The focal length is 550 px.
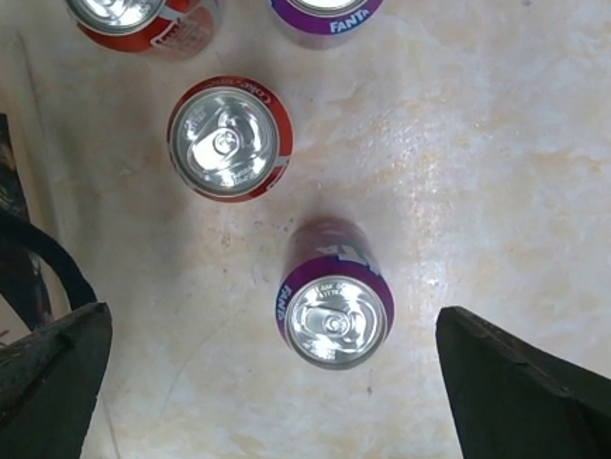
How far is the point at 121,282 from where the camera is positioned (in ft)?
1.332

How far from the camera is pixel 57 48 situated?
37.0cm

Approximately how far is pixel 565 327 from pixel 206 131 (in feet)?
1.001

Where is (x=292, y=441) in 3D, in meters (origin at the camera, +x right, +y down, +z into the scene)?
(-0.011, 0.168, 0.434)

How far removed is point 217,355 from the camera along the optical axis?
41.9cm

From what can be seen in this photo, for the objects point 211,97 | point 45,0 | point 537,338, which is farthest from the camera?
point 537,338

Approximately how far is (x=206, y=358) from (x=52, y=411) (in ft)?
1.041

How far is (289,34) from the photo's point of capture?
368 millimetres

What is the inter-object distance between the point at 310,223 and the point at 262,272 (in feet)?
0.167

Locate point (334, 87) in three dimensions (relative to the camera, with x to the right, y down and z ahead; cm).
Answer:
(1.9, -9.6, 37.5)

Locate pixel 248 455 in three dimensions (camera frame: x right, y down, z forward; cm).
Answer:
(-4.6, 18.1, 43.8)

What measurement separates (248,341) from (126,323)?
94 millimetres

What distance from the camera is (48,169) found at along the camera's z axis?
1.272ft

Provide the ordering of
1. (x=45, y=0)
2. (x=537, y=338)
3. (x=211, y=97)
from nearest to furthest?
(x=211, y=97), (x=45, y=0), (x=537, y=338)

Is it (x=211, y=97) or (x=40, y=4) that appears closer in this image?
(x=211, y=97)

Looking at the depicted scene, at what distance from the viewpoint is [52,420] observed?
0.109 m

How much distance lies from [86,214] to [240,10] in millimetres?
180

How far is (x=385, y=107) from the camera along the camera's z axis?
378mm

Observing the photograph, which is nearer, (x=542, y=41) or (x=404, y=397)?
(x=542, y=41)

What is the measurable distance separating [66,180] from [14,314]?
6.39 inches

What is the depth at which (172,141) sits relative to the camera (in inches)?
10.61

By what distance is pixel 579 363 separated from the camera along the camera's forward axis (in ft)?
1.373

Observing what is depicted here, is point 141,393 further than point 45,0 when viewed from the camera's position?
Yes
